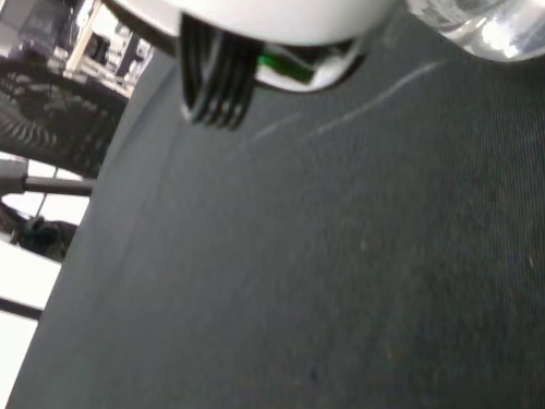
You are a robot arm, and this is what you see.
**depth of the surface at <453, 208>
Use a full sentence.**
In this image, the depth of the surface at <453, 208> is roughly 13.6 centimetres.

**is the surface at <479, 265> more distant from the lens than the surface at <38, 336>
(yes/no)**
No

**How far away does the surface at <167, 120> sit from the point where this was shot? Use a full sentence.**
The camera depth at the surface at <167, 120> is 47.4 centimetres.

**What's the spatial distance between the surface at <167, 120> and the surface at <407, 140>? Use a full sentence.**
In the real scene, the surface at <167, 120> and the surface at <407, 140> are separated by 33.1 centimetres, point to point.

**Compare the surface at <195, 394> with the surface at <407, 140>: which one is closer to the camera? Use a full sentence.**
Depth-wise, of the surface at <195, 394> and the surface at <407, 140>, the nearer is the surface at <407, 140>.

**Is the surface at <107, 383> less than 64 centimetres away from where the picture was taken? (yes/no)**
Yes

